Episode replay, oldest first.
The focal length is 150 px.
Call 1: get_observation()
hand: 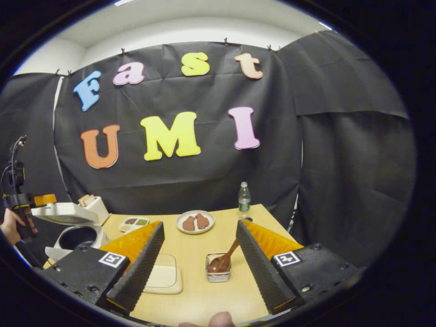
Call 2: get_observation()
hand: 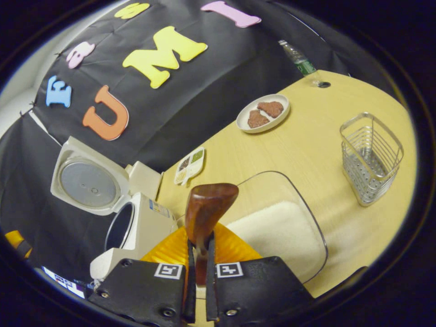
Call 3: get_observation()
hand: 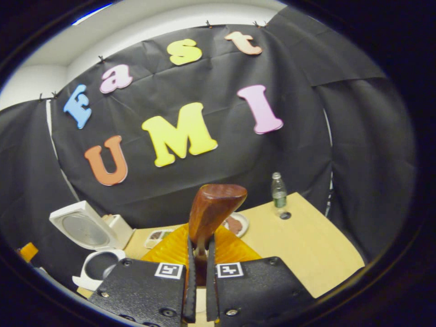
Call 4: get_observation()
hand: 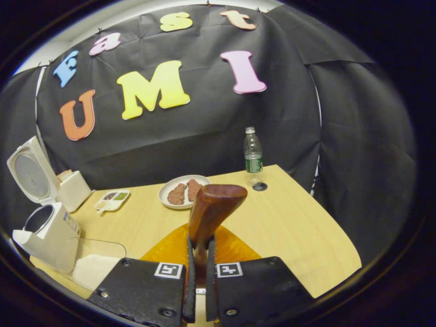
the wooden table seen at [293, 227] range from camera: 30 centimeters.
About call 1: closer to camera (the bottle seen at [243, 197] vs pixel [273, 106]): The bottle seen at [243, 197].
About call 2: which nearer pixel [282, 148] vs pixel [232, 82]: Pixel [282, 148].
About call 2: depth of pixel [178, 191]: 52 centimeters.
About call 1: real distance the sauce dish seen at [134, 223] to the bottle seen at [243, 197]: 61 centimeters.
